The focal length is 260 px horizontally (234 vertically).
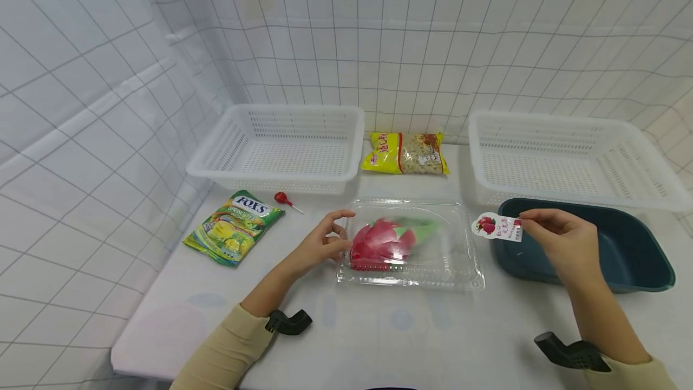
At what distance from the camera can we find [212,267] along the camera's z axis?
0.479 m

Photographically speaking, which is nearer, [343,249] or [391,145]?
[343,249]

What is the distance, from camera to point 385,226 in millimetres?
435

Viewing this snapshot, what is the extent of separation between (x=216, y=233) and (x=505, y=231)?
0.512 meters

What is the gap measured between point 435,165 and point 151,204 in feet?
1.818

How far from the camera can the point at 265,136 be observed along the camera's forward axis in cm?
70.2

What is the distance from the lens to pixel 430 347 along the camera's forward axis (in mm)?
401

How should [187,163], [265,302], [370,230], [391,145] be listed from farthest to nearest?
1. [391,145]
2. [187,163]
3. [370,230]
4. [265,302]

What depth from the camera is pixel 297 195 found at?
1.906 feet

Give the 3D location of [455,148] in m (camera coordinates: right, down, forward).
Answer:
(0.255, -0.135, 0.674)

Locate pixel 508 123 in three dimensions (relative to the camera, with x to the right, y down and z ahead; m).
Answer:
(0.357, -0.189, 0.615)

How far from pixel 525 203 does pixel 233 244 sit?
56.3 cm

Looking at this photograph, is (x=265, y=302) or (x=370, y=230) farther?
(x=370, y=230)

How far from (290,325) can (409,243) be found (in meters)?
0.229

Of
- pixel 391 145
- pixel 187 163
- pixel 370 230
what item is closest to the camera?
pixel 370 230

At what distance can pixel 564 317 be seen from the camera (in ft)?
1.369

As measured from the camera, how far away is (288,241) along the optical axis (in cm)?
52.3

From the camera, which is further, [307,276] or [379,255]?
[307,276]

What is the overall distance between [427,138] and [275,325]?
535mm

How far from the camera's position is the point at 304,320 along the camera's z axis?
0.387m

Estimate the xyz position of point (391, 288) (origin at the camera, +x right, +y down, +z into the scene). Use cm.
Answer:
(6.0, 17.8, 45.1)

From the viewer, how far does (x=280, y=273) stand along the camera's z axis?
0.382m

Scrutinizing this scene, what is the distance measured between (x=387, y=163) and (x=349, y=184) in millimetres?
105
